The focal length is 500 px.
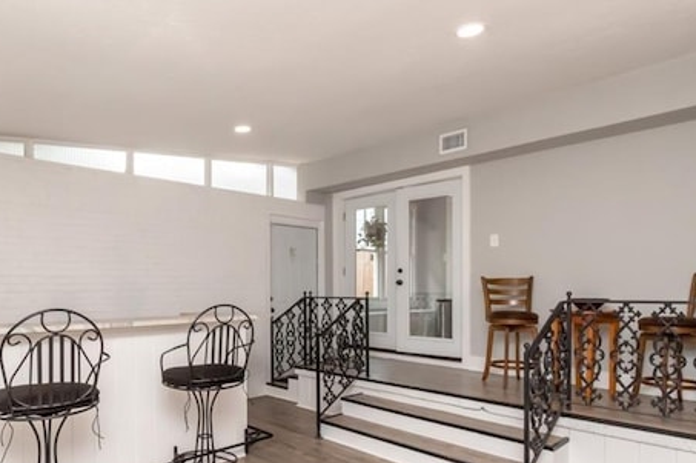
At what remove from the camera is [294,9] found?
106 inches

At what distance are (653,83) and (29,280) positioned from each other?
516 centimetres

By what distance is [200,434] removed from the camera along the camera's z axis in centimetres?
333

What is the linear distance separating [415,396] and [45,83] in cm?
366

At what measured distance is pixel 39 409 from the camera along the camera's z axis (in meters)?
2.15

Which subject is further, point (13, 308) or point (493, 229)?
point (493, 229)

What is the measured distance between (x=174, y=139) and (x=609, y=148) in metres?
3.90

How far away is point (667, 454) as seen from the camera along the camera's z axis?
316cm

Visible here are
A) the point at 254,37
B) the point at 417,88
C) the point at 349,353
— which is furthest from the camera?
the point at 349,353

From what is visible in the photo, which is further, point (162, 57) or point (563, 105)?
point (563, 105)

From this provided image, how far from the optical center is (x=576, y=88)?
421cm

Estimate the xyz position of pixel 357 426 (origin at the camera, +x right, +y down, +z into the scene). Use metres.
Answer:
(0.07, 1.62, 4.10)

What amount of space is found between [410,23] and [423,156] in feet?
7.68

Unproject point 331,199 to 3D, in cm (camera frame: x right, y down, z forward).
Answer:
(-24, -42, 675)

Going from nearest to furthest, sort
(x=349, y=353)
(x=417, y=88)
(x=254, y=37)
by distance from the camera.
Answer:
(x=254, y=37) → (x=417, y=88) → (x=349, y=353)

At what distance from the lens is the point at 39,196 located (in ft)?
14.2

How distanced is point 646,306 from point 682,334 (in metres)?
0.91

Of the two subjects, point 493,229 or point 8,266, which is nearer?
point 8,266

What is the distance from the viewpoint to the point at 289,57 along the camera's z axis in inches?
129

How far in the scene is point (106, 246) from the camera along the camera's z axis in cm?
474

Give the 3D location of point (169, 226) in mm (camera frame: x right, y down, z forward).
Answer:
(-1913, -47, 5252)

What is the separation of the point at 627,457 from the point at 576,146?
2.57 m

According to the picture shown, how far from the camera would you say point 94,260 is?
4634 millimetres
